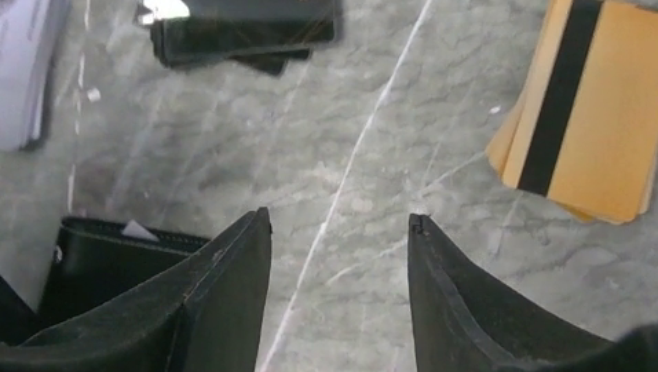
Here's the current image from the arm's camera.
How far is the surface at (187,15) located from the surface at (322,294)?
5.9 inches

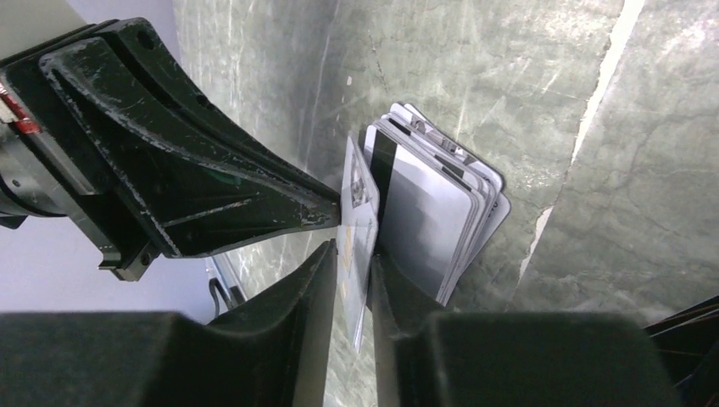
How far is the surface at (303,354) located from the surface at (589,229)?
2.9 inches

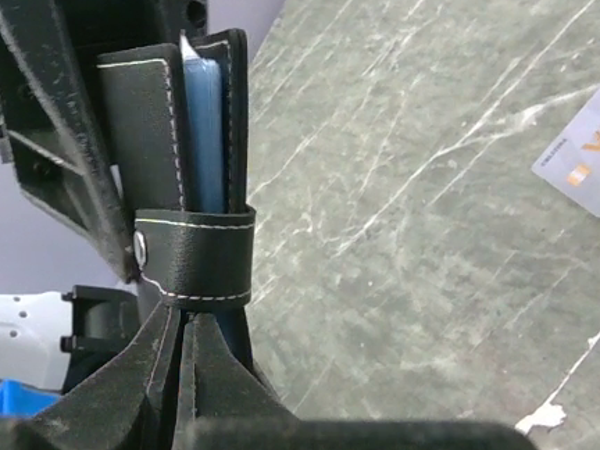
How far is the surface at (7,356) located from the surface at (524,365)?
13.6 inches

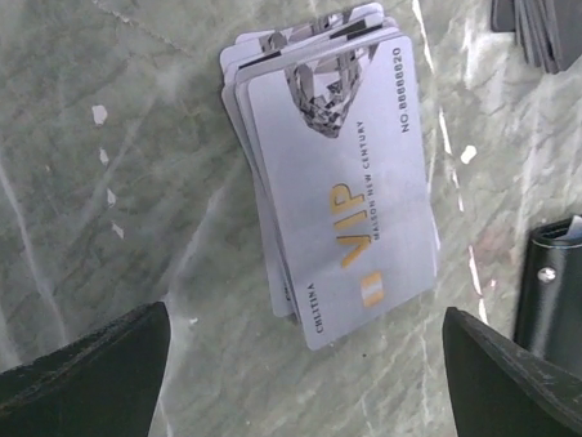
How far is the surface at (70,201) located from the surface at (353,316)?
3.6 inches

